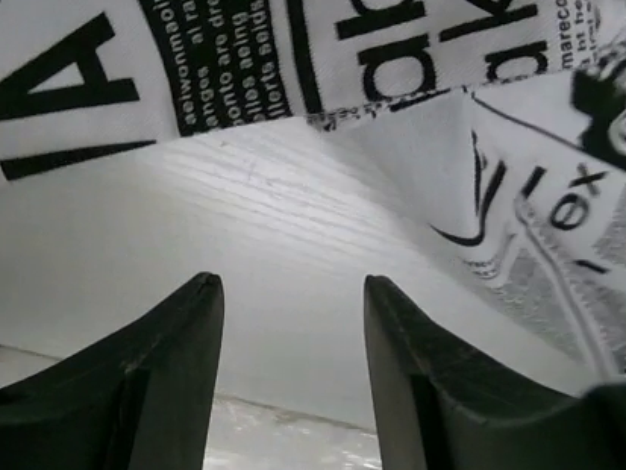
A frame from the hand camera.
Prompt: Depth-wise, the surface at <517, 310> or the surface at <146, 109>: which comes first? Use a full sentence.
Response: Looking at the surface at <517, 310> and the surface at <146, 109>, the camera sits closer to the surface at <146, 109>.

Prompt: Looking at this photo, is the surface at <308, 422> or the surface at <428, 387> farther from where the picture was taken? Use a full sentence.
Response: Of the pair the surface at <308, 422> and the surface at <428, 387>, the one farther out is the surface at <308, 422>.

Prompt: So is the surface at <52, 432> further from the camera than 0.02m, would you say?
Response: yes

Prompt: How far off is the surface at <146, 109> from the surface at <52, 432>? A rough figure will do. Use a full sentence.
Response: The distance from the surface at <52, 432> to the surface at <146, 109> is 0.15m.

